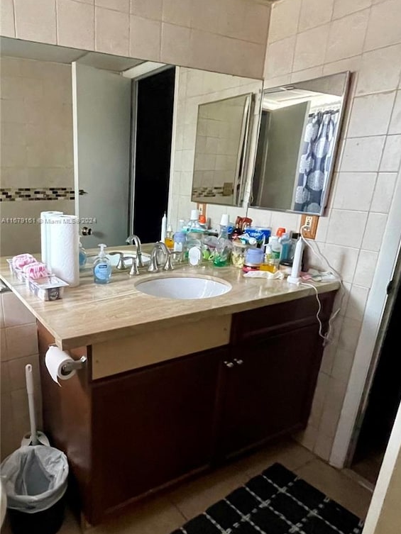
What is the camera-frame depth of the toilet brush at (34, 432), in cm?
130.6
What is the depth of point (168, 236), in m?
1.701
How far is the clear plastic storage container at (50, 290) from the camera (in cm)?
113.3
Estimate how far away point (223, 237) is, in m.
1.715
